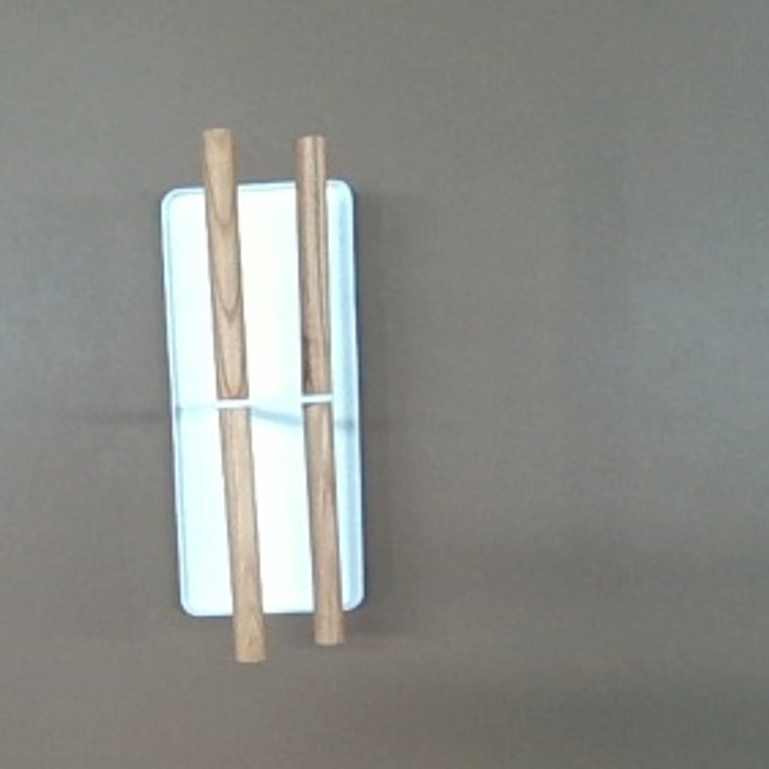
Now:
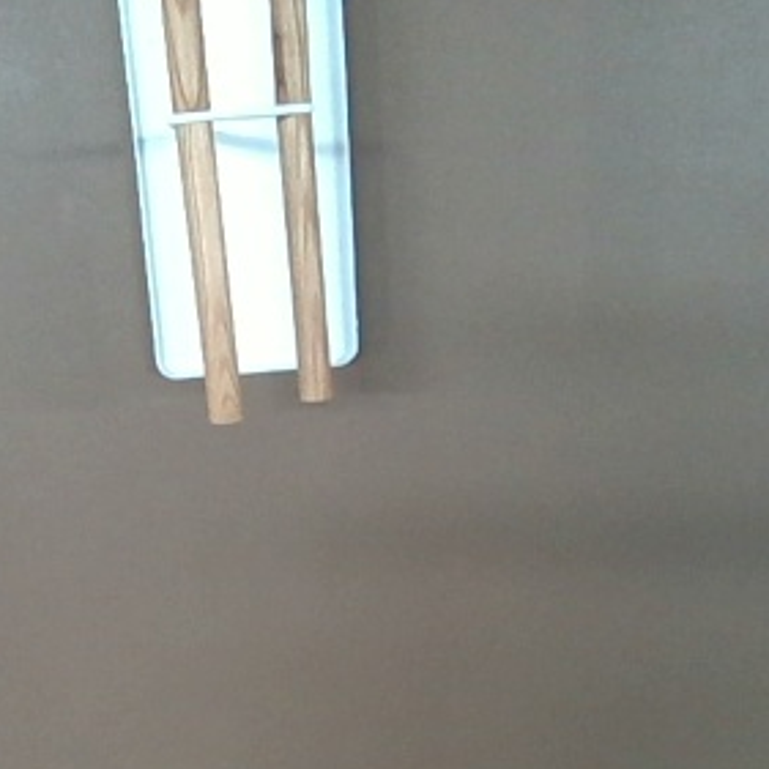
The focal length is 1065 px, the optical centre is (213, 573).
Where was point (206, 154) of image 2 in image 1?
[244, 433]
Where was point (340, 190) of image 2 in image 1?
[351, 458]
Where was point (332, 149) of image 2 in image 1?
[345, 424]
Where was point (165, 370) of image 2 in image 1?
[189, 608]
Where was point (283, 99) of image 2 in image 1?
[309, 390]
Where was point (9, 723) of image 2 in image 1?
out of view
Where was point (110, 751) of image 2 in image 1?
out of view
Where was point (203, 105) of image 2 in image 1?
[243, 394]
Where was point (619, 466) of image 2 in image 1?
[600, 709]
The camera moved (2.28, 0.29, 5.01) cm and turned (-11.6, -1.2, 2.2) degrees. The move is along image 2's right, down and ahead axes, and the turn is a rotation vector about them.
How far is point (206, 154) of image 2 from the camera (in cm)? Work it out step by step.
In image 1: (244, 433)
Lens distortion: small
Corrected for the turn = (244, 433) rotated by (11.6, 1.2, -2.2) degrees = (259, 203)
Shift in x = 259 - 206 = 53 px
Pixels from centre = 259 - 213 = 46 px
Depth = (focal length · move right - pixels from centre · move ahead) / shift = (1065 · 2.28 - 46 · 5.01) / 53 = (2428.2 - 230.46) / 53 = 2197.74 / 53 = 41.5 cm
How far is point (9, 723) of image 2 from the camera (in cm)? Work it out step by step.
In image 1: out of view, so can't triangulate
Depth by eye ≈ 64.3 cm
